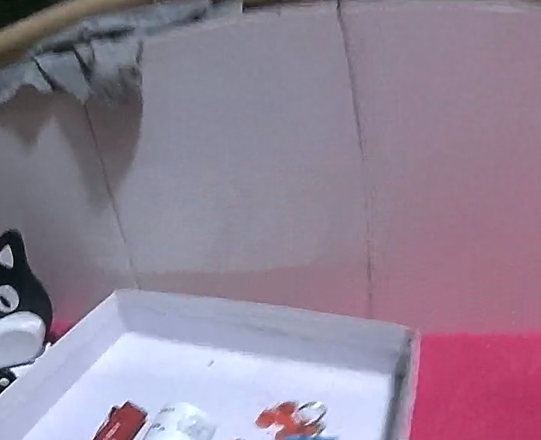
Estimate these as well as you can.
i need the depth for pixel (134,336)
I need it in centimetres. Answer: Roughly 37.5 centimetres.
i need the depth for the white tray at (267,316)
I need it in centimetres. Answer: Roughly 33.3 centimetres.
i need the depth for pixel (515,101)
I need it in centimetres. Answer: Roughly 27.5 centimetres.
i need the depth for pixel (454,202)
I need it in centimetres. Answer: Roughly 30.9 centimetres.
